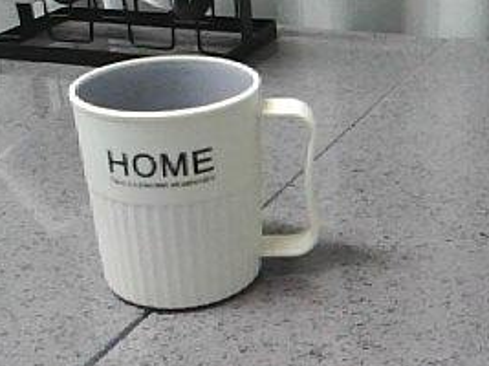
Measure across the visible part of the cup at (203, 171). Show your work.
Real size ≈ 11.4 cm
Opposite edges: (181, 55), (227, 296)
Size in pixels = sqrt((227 - 181)^2 + (296 - 55)^2) = 245 px
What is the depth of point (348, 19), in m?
0.83
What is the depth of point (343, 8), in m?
0.82
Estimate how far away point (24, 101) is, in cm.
67.1
